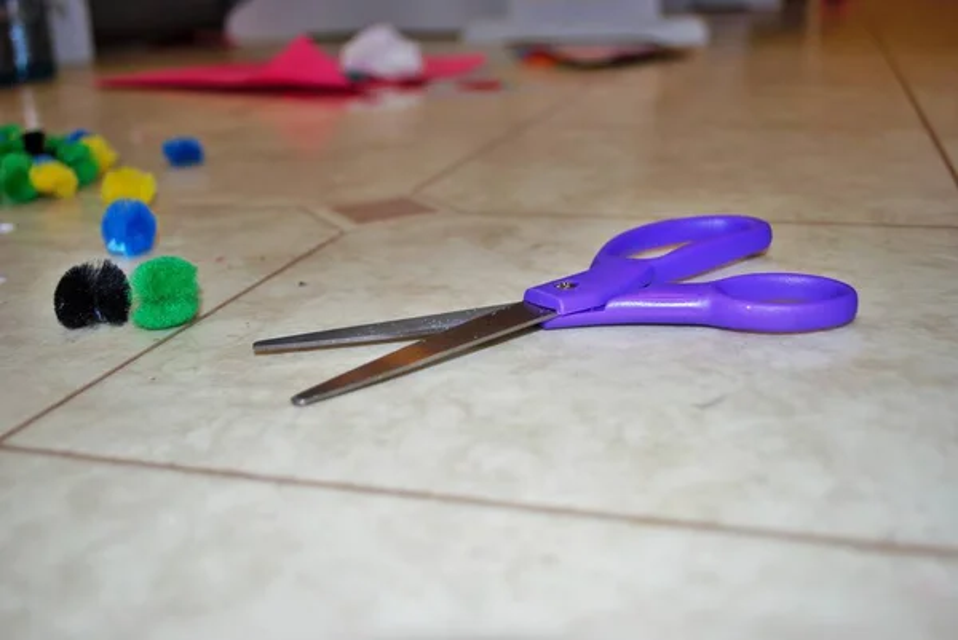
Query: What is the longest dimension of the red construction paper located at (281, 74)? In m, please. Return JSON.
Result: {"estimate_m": 0.283}
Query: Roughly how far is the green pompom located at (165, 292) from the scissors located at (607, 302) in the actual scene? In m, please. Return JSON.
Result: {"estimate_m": 0.148}
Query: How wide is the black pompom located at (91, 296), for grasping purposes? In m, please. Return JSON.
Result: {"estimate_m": 0.026}
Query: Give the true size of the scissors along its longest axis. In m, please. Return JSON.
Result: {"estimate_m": 0.193}
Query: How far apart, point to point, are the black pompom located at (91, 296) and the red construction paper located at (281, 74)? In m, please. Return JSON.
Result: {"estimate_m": 0.653}
